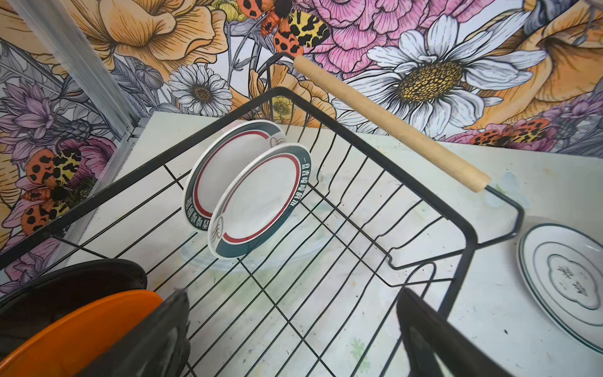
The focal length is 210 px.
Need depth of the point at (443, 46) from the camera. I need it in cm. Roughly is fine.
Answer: Approx. 35 cm.
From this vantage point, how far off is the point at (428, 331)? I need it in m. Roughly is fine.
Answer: Approx. 0.08 m.
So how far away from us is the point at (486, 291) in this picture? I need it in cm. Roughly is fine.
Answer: Approx. 34 cm.
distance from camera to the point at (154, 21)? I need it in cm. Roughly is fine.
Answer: Approx. 34 cm.
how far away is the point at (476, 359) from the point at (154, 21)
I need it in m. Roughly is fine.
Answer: Approx. 0.49 m.
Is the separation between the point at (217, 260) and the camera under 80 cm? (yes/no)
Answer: Yes.
